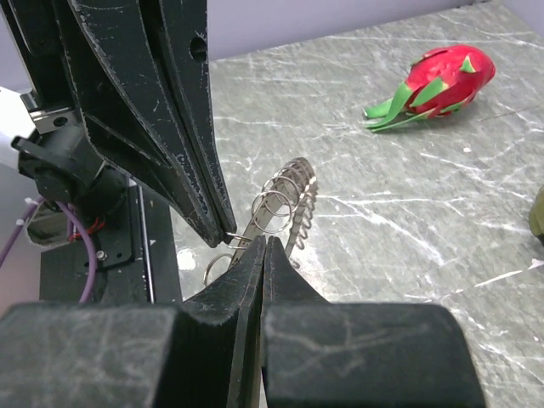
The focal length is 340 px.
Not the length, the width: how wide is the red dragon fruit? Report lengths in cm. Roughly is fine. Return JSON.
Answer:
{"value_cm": 9}
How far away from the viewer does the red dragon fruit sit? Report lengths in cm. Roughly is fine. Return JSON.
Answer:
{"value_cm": 45}
